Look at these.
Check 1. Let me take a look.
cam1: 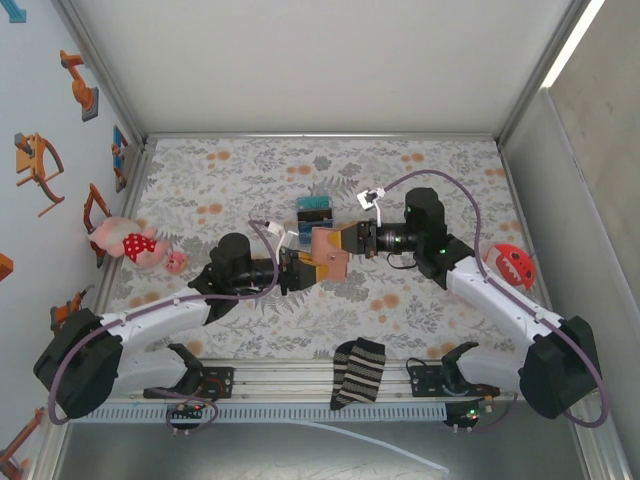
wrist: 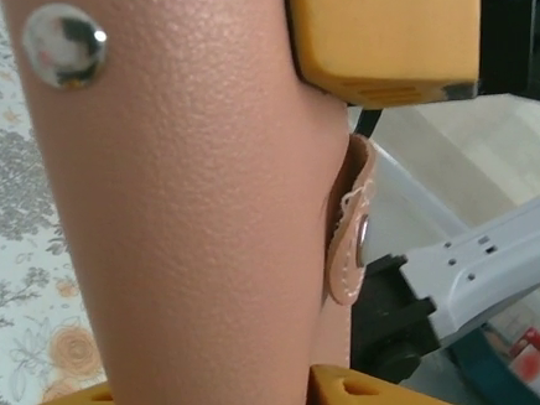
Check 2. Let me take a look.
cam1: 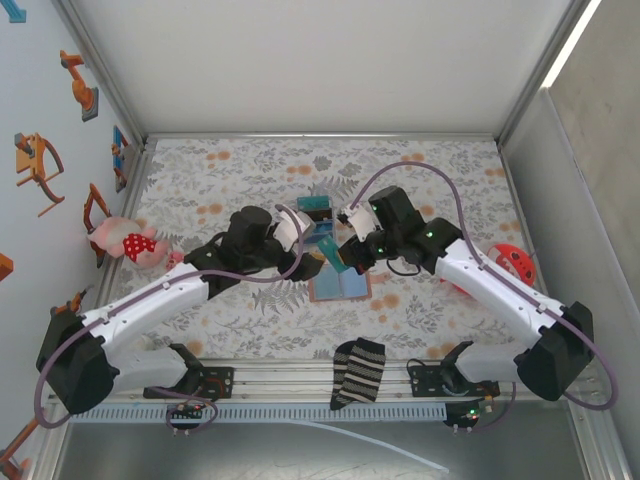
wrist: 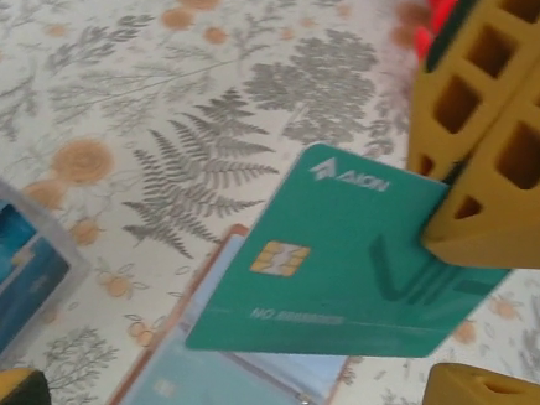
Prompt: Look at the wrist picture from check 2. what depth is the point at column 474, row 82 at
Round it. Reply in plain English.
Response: The camera's distance to the point at column 474, row 82 comes out to 10 cm.

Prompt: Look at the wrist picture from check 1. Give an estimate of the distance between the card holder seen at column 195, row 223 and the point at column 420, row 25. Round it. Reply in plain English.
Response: Measured in 3D, the distance from the card holder seen at column 195, row 223 to the point at column 420, row 25 is 5 cm.

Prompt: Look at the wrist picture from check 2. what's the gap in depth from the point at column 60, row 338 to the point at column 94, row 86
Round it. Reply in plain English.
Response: From the camera, the point at column 94, row 86 is more distant than the point at column 60, row 338 by 11 cm.

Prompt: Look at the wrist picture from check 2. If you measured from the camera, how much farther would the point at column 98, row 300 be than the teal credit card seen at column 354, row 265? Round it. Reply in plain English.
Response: Relative to the camera, the point at column 98, row 300 is deeper than the teal credit card seen at column 354, row 265 by 17 cm.

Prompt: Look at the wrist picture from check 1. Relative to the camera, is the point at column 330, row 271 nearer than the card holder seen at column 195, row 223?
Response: no

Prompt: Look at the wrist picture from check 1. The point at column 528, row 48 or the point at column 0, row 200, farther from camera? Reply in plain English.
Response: For the point at column 528, row 48 versus the point at column 0, row 200, the deeper object is the point at column 0, row 200.

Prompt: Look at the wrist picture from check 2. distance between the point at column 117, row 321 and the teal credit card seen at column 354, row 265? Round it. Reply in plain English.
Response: The real-world distance between the point at column 117, row 321 and the teal credit card seen at column 354, row 265 is approximately 21 cm.

